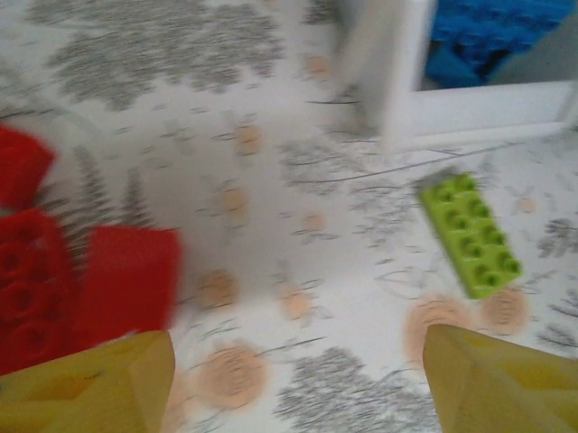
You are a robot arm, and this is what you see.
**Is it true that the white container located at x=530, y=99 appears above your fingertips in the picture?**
Yes.

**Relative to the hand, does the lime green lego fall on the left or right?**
Right.

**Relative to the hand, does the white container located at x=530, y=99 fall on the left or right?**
Right.

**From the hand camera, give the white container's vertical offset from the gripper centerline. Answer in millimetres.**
Up: 49 millimetres.

